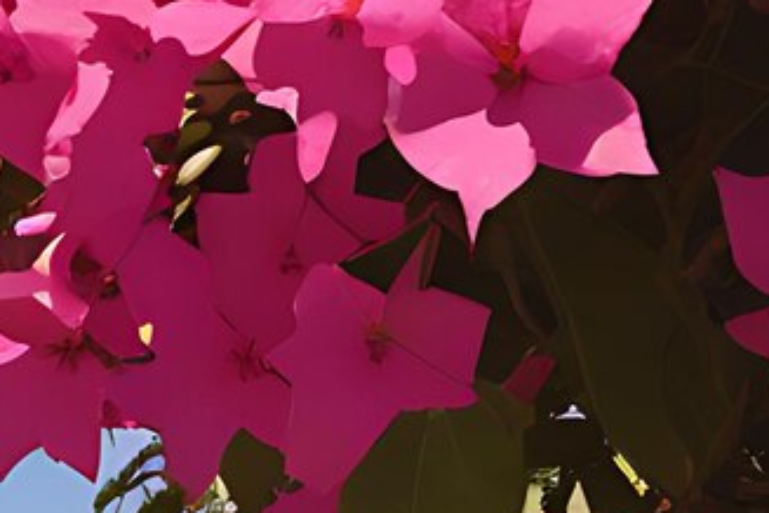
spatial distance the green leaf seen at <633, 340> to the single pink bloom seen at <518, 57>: 6.2 cm
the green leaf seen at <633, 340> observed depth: 47.3 cm
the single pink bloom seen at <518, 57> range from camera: 43.9 cm
